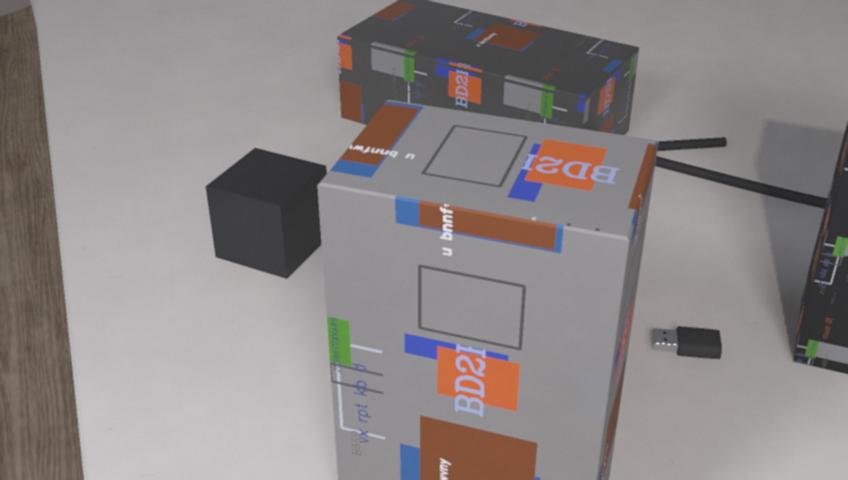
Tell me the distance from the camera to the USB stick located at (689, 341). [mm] 503
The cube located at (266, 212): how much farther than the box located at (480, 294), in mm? 214
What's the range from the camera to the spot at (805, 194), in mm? 621
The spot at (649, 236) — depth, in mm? 595
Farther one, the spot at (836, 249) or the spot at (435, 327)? spot at (836, 249)
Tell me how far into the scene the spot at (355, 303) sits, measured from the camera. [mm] 346
